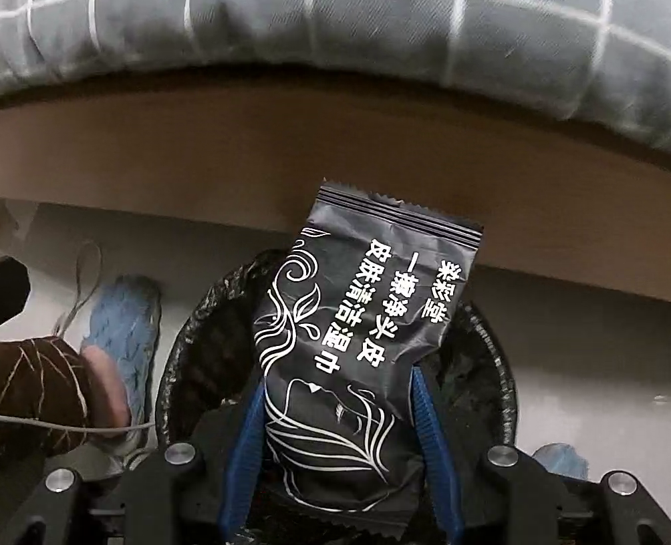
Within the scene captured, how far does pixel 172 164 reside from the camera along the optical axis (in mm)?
265

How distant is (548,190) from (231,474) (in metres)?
0.211

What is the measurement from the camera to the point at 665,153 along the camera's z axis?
145 millimetres

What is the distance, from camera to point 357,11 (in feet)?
0.381

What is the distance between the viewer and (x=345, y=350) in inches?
4.60

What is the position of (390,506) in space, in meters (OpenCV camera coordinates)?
(0.013, 0.056, 0.087)

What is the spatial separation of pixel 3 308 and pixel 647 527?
163 mm

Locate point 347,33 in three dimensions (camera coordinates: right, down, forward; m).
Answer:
(0.004, -0.081, 0.123)

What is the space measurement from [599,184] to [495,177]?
0.060 metres

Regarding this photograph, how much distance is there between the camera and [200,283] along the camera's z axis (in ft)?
1.982

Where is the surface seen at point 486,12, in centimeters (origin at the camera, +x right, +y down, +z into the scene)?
(4.8, -8.4, 10.7)

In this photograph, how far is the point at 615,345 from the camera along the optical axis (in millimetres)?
524

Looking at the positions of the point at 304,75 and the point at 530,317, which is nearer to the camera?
the point at 304,75

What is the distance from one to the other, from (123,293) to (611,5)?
643 mm

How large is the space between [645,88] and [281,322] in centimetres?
15.1

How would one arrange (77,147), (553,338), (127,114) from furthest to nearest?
(553,338) > (77,147) > (127,114)

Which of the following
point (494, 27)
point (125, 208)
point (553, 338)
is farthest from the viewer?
point (553, 338)

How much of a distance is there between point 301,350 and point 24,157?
34.5cm

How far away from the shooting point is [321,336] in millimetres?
118

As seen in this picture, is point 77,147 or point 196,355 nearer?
point 77,147

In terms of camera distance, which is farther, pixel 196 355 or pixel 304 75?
pixel 196 355

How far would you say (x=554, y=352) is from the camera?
531 mm

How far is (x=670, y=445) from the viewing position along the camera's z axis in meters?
0.465
